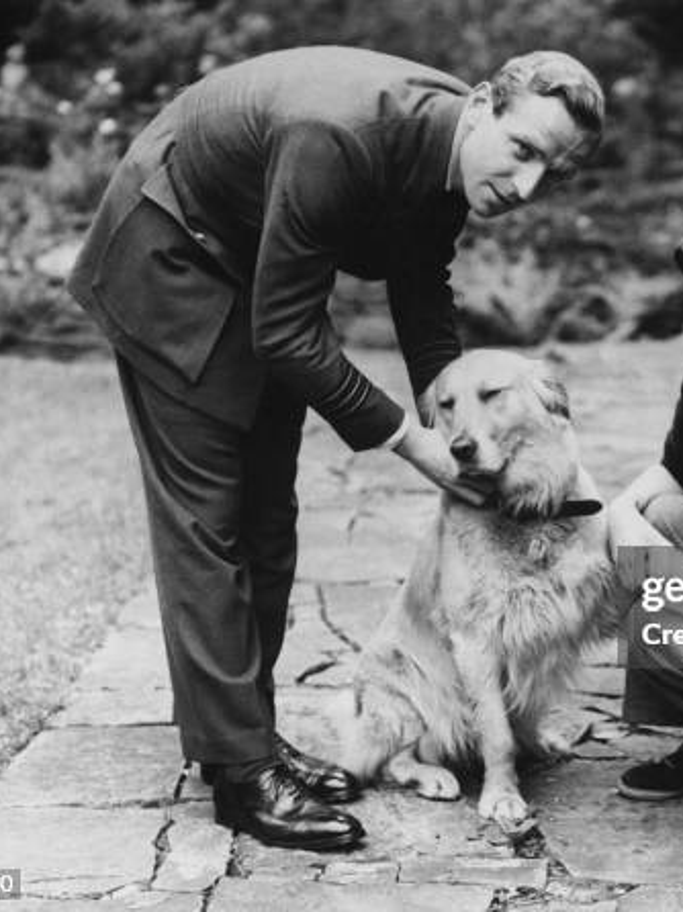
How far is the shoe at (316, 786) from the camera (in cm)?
350.4
